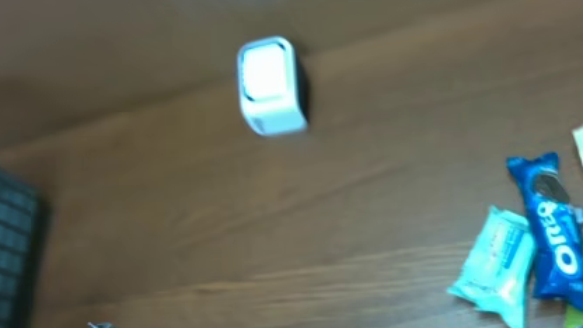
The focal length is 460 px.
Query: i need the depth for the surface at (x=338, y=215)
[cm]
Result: 62.0 centimeters or so.
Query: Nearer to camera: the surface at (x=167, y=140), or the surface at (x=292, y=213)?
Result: the surface at (x=292, y=213)
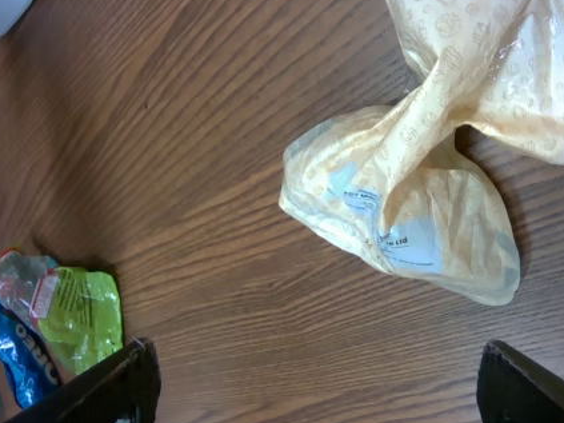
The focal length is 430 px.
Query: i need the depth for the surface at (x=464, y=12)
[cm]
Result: 13.8 centimeters or so.
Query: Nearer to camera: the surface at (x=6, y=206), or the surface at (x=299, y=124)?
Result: the surface at (x=299, y=124)
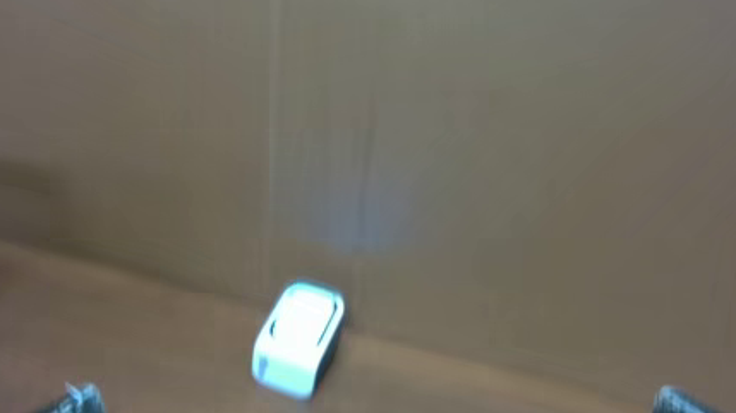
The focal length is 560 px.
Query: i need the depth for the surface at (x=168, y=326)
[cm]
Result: 81.8 centimeters or so.
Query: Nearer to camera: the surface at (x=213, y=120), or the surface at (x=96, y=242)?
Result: the surface at (x=213, y=120)
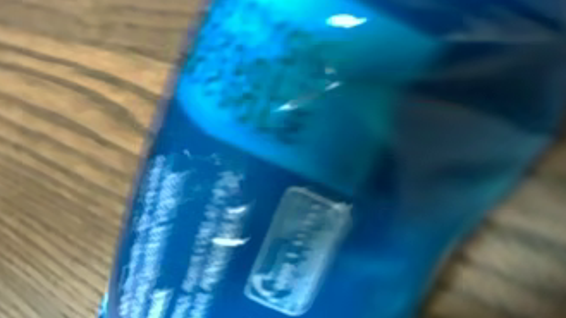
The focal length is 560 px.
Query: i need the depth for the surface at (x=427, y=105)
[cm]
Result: 6.5 centimeters or so.
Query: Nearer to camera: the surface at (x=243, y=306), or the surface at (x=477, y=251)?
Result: the surface at (x=243, y=306)
